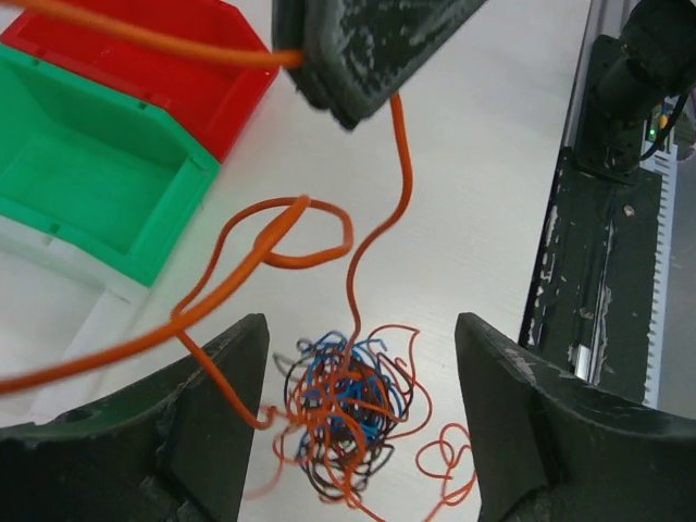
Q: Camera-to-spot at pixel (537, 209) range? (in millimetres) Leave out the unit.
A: 463
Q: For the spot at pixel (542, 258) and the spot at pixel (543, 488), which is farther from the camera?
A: spot at pixel (542, 258)
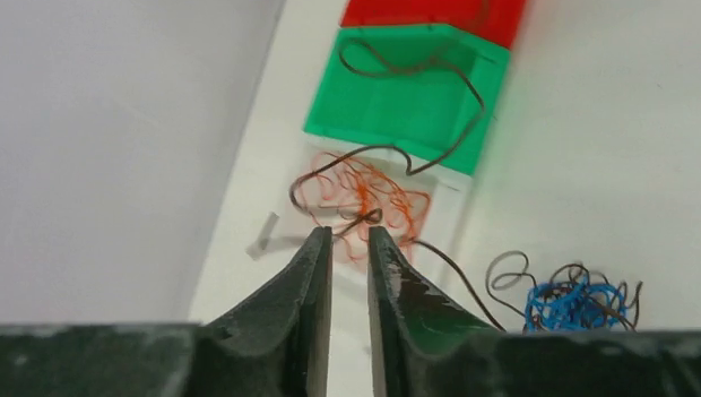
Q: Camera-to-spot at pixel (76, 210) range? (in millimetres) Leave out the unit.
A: 595
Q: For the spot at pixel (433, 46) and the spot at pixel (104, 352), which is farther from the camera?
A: spot at pixel (433, 46)
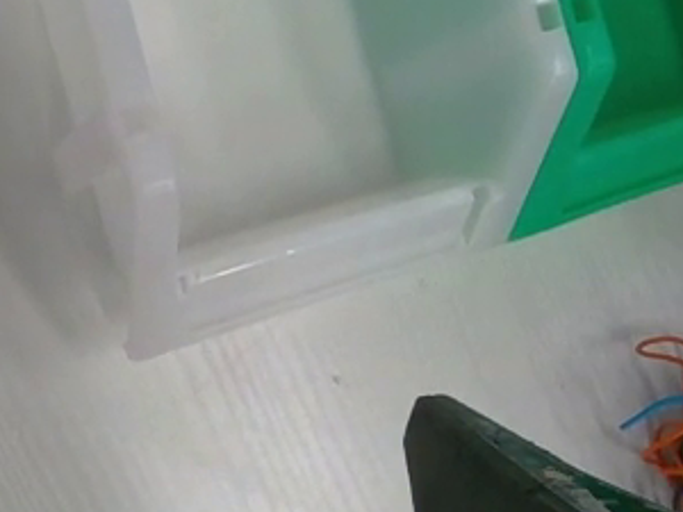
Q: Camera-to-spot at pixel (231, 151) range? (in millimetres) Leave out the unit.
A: 306
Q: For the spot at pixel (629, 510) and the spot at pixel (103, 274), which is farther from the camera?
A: spot at pixel (103, 274)
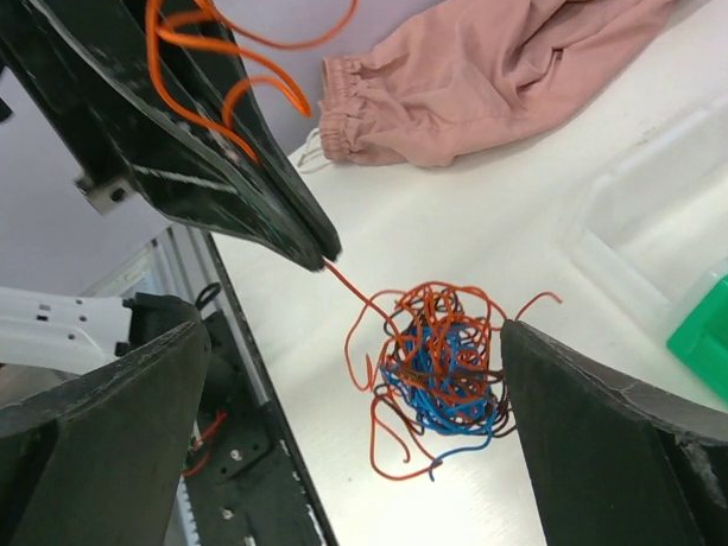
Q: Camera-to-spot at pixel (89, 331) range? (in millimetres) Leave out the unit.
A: 422
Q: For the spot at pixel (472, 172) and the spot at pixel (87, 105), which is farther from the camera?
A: spot at pixel (472, 172)
